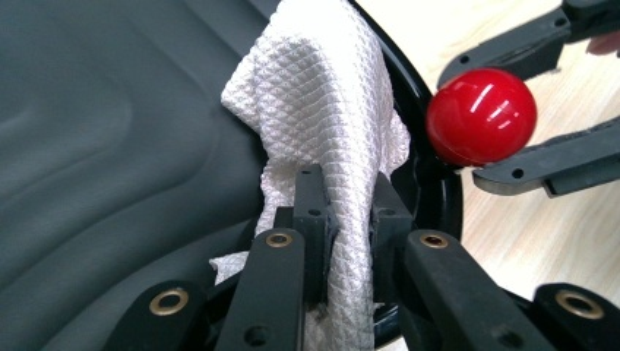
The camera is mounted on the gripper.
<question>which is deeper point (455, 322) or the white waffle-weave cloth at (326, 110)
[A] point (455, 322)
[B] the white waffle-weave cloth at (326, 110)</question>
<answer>B</answer>
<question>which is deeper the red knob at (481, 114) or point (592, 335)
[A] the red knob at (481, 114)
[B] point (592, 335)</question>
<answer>A</answer>
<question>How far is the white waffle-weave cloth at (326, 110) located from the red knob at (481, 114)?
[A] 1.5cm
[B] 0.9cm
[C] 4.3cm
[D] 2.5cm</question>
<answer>C</answer>
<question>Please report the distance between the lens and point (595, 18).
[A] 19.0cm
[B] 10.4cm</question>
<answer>B</answer>
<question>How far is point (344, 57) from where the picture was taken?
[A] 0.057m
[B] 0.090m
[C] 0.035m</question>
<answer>B</answer>
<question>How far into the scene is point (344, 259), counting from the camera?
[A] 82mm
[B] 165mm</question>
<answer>A</answer>
